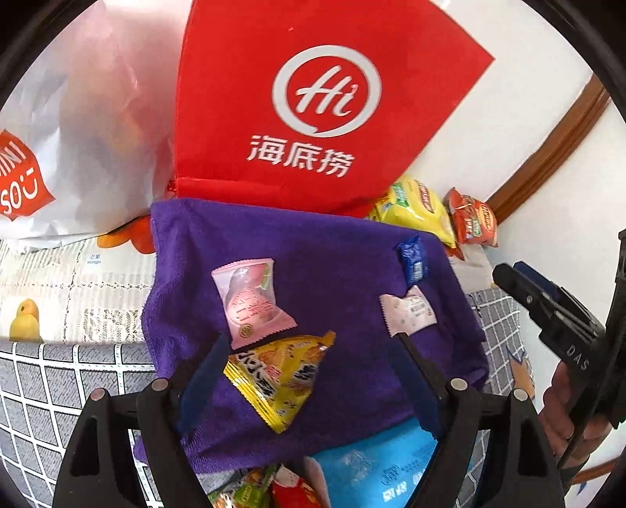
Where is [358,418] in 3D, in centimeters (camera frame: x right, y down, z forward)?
(4.2, 12.3, 17.2)

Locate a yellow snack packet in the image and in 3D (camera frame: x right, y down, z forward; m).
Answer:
[282, 379], at (-0.017, 0.070, 0.145)

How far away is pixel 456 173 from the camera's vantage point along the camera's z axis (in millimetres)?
402

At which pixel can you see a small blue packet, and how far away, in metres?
(413, 260), 0.281 metres

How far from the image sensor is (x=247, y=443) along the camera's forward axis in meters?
0.127

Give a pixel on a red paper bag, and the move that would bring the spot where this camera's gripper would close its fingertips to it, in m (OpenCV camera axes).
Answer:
[313, 98], offset (0.004, -0.167, 0.019)

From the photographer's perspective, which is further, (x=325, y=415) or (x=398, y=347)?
(x=325, y=415)

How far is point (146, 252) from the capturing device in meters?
0.193

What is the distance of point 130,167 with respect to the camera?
0.151 metres

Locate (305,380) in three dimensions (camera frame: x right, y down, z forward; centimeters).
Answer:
(-0.2, 7.1, 14.5)

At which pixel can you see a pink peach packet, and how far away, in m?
[250, 297], 0.187 m

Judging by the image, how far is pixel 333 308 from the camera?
23.0 cm

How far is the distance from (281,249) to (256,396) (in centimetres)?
13.9

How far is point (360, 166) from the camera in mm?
215

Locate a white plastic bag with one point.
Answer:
[78, 129]

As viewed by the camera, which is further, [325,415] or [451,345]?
[451,345]

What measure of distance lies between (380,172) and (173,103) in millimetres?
230

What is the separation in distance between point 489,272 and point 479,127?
1.015ft

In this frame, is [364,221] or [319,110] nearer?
[319,110]

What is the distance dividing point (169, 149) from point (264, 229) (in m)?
0.138

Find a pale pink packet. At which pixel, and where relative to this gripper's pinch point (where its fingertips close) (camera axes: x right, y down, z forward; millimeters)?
(409, 313), offset (109, 10, 113)

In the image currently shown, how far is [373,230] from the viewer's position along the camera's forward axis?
0.271 metres

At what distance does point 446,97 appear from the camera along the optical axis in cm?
14.3
